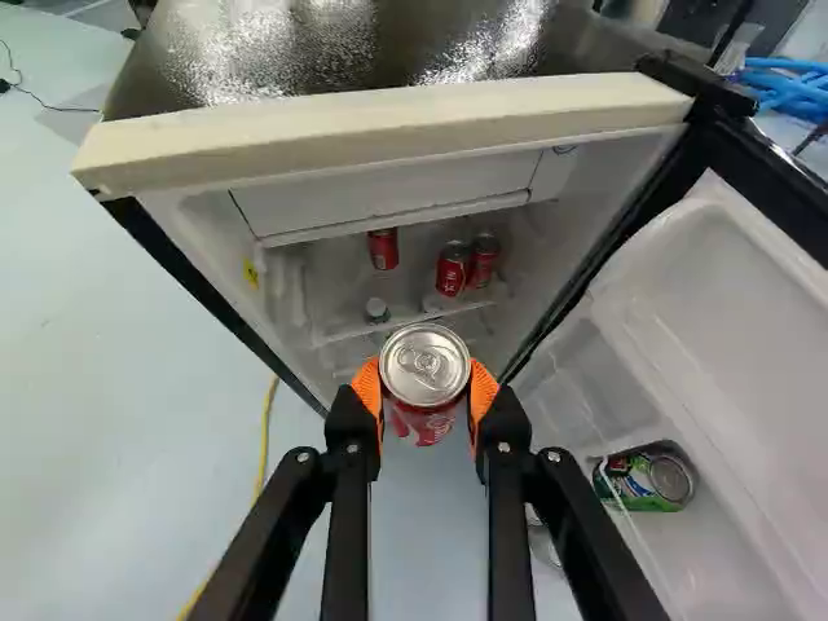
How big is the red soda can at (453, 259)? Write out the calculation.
True size ≈ 10.3 cm
Opposite edges: (449, 295), (456, 240)
Size in the image = √((456 − 449)² + (295 − 240)²) = 55 px
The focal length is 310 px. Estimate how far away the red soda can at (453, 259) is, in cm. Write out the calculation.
Depth = focal length × true size ÷ size in the image = 310 × 10.3 ÷ 55 = 58.1 cm
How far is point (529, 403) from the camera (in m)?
0.54
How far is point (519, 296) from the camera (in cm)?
59.5
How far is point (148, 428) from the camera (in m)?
0.82
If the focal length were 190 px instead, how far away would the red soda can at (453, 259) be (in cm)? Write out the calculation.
Depth = focal length × true size ÷ size in the image = 190 × 10.3 ÷ 55 = 35.6 cm
